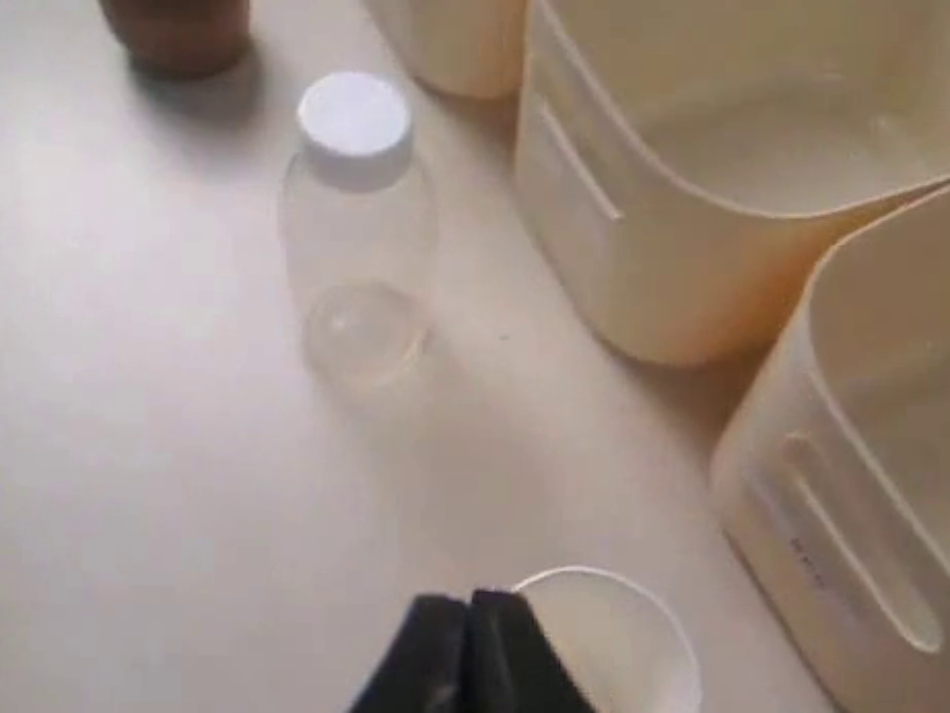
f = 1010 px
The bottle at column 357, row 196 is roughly 5.9cm across.
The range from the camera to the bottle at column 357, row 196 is 34.9cm.
